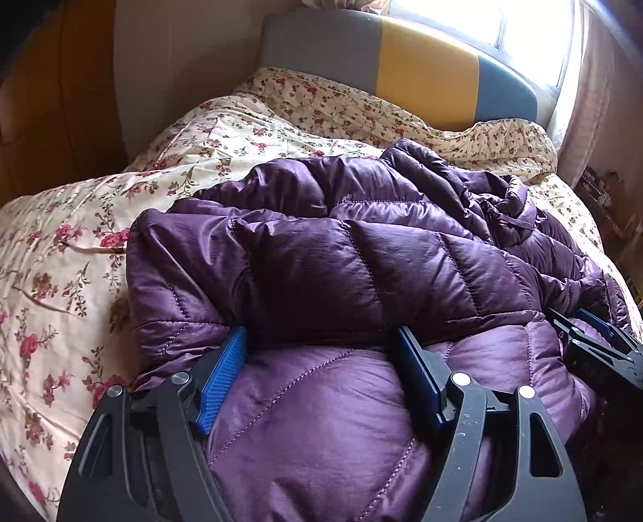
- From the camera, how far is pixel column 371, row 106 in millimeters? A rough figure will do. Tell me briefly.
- Pixel column 371, row 106 sits 604 millimetres from the camera.
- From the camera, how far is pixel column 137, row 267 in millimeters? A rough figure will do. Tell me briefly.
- Pixel column 137, row 267 sits 93 millimetres from the camera.
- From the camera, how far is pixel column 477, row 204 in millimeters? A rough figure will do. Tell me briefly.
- Pixel column 477, row 204 sits 187 millimetres from the camera.
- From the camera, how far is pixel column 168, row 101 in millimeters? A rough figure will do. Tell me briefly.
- Pixel column 168, row 101 sits 857 millimetres from the camera.
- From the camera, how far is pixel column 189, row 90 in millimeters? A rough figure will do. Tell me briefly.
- Pixel column 189, row 90 sits 832 millimetres from the camera.
